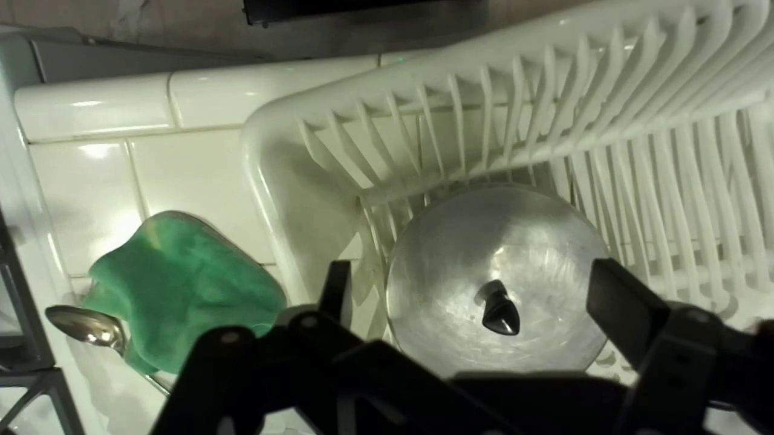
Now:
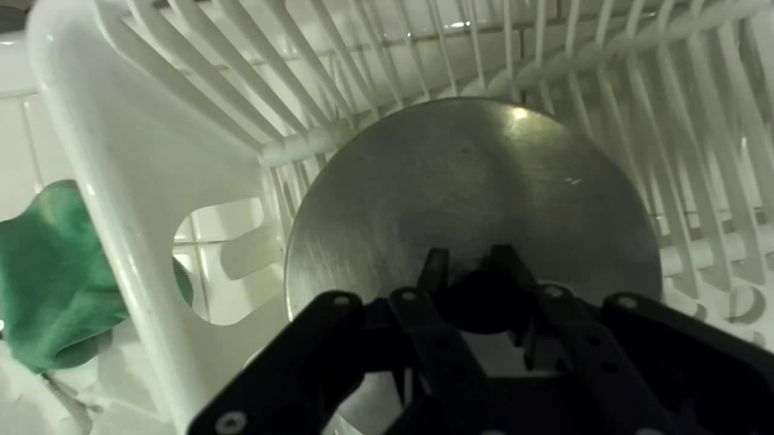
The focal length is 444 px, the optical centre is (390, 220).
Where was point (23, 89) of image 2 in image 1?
[129, 131]
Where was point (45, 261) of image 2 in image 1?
[159, 282]
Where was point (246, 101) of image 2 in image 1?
[373, 169]
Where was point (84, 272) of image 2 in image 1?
[191, 290]
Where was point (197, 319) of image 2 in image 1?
hidden
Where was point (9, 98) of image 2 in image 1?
[111, 137]
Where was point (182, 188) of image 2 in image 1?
[326, 240]
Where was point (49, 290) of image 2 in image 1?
[167, 307]
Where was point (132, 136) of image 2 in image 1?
[302, 208]
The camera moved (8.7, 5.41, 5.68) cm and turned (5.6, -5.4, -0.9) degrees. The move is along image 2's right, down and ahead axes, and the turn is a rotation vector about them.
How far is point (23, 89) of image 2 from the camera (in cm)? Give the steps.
Match in image 1: (129, 131)
Lens distortion: small
With the camera's turn undone = (129, 131) rotated by (-5.6, 5.4, 0.9) degrees = (187, 175)
Shift in x = 187 - 23 = 164 px
Pixels from centre = 187 - 390 = -203 px
Depth = (focal length × move right - pixels from centre × move ahead) / shift = (444 × 8.7 - (-203) × 5.68) / 164 = (3862.8 - (-1153.04)) / 164 = 5015.84 / 164 = 30.6 cm
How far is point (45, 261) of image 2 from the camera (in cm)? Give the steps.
Match in image 1: (159, 282)
Lens distortion: small
With the camera's turn undone = (159, 282) rotated by (-5.6, 5.4, 0.9) degrees = (205, 320)
Shift in x = 205 - 45 = 160 px
Pixels from centre = 205 - 390 = -185 px
Depth = (focal length × move right - pixels from centre × move ahead) / shift = (444 × 8.7 - (-185) × 5.68) / 160 = (3862.8 - (-1050.8)) / 160 = 4913.6 / 160 = 30.7 cm
